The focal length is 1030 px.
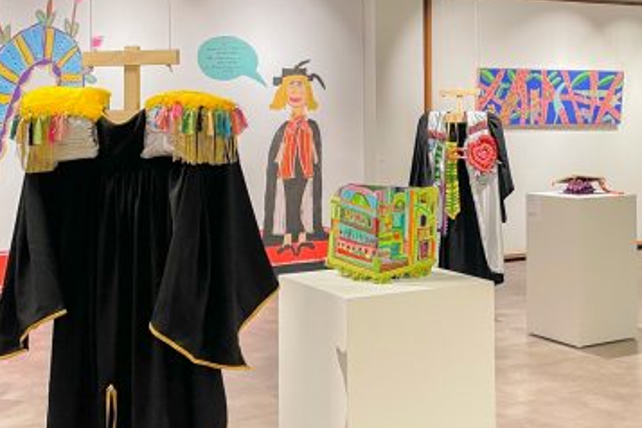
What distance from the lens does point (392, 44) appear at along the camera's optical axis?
1013 centimetres

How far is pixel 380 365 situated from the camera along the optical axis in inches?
122

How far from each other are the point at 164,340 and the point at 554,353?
4.40 metres

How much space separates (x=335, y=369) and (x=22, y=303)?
92 cm

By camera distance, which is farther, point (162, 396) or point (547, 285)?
point (547, 285)

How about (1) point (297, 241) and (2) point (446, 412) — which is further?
(1) point (297, 241)

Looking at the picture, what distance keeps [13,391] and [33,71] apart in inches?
131

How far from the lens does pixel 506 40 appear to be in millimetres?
11043

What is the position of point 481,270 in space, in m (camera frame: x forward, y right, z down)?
(7.97, 1.25, 0.44)

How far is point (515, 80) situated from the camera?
36.4ft

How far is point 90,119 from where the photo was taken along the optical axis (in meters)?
2.91

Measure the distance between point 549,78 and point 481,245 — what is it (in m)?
3.95

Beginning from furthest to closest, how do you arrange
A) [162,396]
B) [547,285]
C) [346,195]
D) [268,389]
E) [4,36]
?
[4,36] → [547,285] → [268,389] → [346,195] → [162,396]

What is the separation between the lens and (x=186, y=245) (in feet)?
9.49

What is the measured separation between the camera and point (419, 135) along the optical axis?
813 centimetres

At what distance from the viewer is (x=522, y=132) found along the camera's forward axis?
11.2 m

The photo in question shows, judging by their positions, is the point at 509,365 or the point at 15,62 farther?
the point at 15,62

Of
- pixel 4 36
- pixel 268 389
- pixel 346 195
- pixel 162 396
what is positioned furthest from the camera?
pixel 4 36

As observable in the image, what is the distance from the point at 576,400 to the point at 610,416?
1.12 ft

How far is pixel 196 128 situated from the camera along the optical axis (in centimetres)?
290

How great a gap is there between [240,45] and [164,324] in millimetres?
6858

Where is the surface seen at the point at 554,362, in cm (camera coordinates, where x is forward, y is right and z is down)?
(649, 150, 95)

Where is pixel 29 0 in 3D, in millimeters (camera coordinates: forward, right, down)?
(8588, -2343, -1727)
